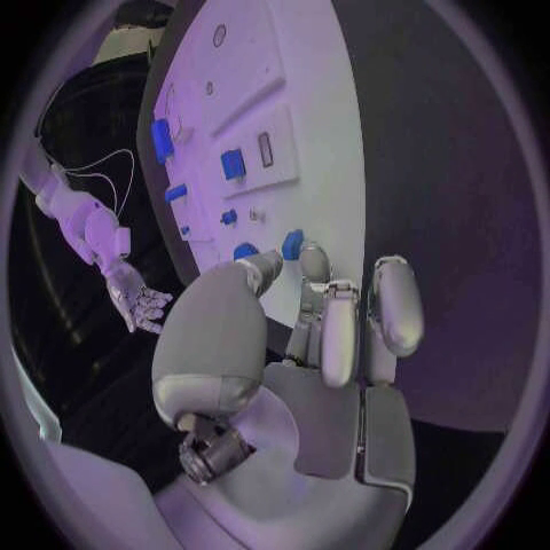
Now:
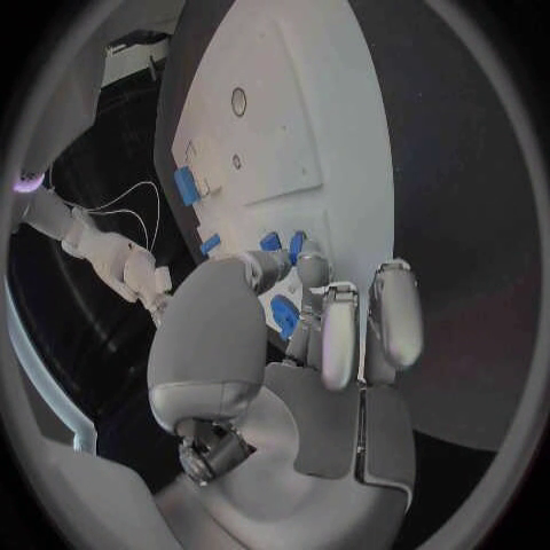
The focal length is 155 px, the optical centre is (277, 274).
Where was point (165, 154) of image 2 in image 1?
[147, 116]
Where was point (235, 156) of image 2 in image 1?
[209, 83]
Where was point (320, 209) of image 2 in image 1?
[282, 105]
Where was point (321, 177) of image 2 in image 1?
[283, 73]
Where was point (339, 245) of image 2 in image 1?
[303, 140]
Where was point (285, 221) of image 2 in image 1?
[248, 130]
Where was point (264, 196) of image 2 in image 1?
[230, 112]
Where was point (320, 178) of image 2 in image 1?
[282, 73]
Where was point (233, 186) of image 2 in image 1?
[203, 116]
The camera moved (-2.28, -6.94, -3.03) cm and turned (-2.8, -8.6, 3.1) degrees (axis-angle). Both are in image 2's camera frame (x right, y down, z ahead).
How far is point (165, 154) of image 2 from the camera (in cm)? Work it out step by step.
Same point in image 1: (147, 116)
Lens distortion: too large to triangulate
Estimated depth ≈ 32.0 cm
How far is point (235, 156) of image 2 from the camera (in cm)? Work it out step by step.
Same point in image 1: (209, 83)
Lens distortion: too large to triangulate
Estimated depth ≈ 14.2 cm
